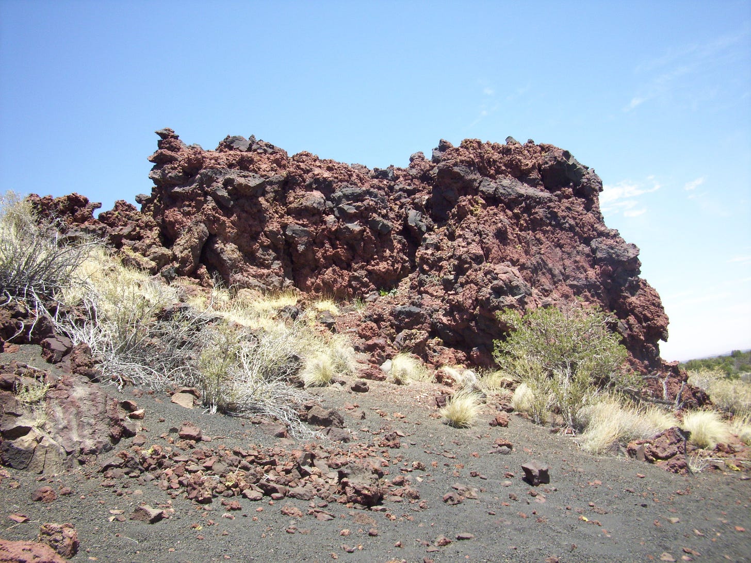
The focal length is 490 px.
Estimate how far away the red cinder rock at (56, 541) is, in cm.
289.3
